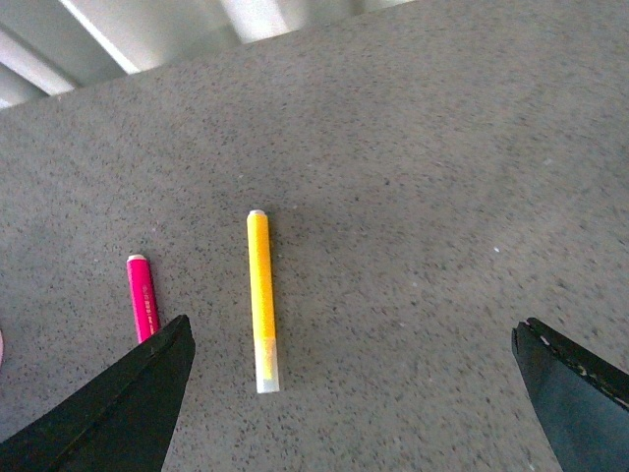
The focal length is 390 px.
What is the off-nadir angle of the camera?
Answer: ~25 deg
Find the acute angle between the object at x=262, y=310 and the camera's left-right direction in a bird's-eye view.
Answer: ~84 deg
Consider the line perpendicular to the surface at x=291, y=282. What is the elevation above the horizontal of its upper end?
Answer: ~90 deg
